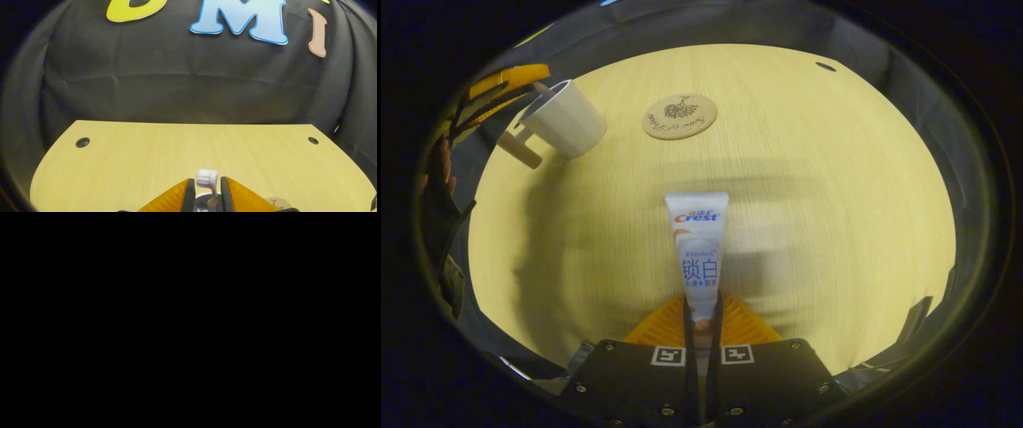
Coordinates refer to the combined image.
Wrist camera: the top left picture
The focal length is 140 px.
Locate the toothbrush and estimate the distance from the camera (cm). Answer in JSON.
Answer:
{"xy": [207, 177], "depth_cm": 11.0}

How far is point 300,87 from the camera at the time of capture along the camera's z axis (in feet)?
1.85

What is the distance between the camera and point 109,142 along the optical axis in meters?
0.48

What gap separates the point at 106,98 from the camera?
613 mm

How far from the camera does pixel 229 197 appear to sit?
8.7cm

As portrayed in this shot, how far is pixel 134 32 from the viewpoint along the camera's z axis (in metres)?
0.50

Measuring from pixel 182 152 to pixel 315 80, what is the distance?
818mm

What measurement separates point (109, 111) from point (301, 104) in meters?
1.03

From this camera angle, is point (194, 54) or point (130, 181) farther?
point (194, 54)

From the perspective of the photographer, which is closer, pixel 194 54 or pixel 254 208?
pixel 254 208

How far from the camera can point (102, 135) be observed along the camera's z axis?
0.53m

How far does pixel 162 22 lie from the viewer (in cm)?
48.5

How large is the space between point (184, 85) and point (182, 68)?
0.275ft

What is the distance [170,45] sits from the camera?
53.5 centimetres

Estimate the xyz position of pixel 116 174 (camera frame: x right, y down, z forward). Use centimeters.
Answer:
(-21.9, 21.7, 32.3)

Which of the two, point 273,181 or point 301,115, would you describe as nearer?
point 273,181

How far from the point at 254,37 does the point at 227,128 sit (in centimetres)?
50.3

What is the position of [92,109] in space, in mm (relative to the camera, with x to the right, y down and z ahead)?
(-515, 3, 629)
